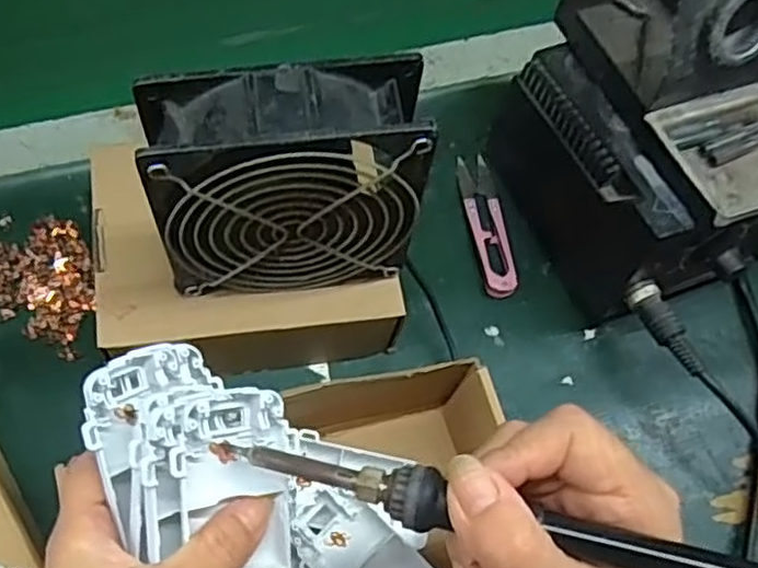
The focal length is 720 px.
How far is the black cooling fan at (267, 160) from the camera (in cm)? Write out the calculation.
Opposite edges: (135, 162), (432, 162)
Physical span ≈ 13.8 cm
Apparent span = 432 − 135 = 297 px
Depth = focal length × physical span / apparent span = 720 × 13.8 / 297 = 33.5 cm
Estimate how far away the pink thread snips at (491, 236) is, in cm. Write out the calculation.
Opposite edges: (464, 158), (500, 299)
Physical span ≈ 9.4 cm
Apparent span = √((500 − 464)² + (299 − 158)²) = 146 px
Depth = focal length × physical span / apparent span = 720 × 9.4 / 146 = 46.4 cm
